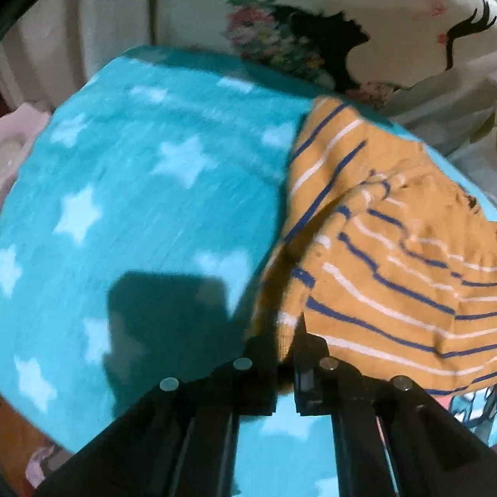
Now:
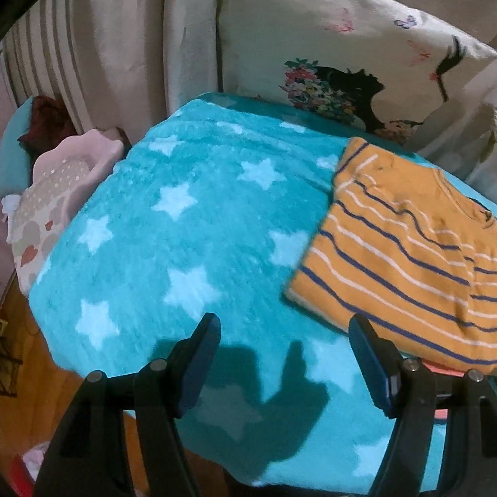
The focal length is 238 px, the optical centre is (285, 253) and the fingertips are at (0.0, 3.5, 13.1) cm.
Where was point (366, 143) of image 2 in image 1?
[339, 108]
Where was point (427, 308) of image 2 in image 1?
[404, 343]
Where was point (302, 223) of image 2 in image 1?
[240, 238]
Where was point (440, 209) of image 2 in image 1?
[428, 210]
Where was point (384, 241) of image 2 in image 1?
[357, 265]
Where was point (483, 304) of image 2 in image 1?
[466, 325]
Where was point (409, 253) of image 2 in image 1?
[387, 278]
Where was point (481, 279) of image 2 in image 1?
[467, 294]
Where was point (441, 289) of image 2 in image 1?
[420, 319]
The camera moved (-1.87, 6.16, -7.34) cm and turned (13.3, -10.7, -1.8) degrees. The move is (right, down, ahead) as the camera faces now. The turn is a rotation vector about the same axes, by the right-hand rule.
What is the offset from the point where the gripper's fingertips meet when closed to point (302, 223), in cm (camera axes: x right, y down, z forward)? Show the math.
Match in image 1: (240, 238)
Lens distortion: small
Corrected for the turn = (240, 238) rotated by (-13.3, 10.7, 1.8) degrees = (285, 293)
Shift in y = 293 - 223 = 70 px
Pixels from centre = 293 - 253 = 40 px
Depth = (focal length * move down - pixels from centre * move ahead) / shift = (238 * 6.16 - 40 * (-7.34)) / 70 = (1466.08 - (-293.6)) / 70 = 1759.68 / 70 = 25.1 cm
Right of the camera ≈ 1.9 cm
Down from the camera ≈ -3.3 cm
Offset = (right, down, depth) - fingertips = (1.9, -3.3, 25.1) - (0.0, 3.5, 13.1) = (1.9, -6.8, 12.0) cm
Is that point where the fingertips would close? no
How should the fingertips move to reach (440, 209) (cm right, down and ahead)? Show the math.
Match in image 1: (428, 210)
Lens distortion: noticeable, but triangulation still works here
Corrected for the turn = (428, 210) rotated by (-13.3, 10.7, 1.8) degrees = (495, 270)
Shift in y = 270 - 209 = 61 px
Pixels from centre = 270 - 253 = 17 px
Depth = (focal length * move down - pixels from centre * move ahead) / shift = (238 * 6.16 - 17 * (-7.34)) / 61 = (1466.08 - (-124.78)) / 61 = 1590.86 / 61 = 26.1 cm
Right of the camera ≈ 20.4 cm
Down from the camera ≈ -5.9 cm
Offset = (right, down, depth) - fingertips = (20.4, -5.9, 26.1) - (0.0, 3.5, 13.1) = (20.4, -9.4, 13.0) cm
Is that point where the fingertips would close? no
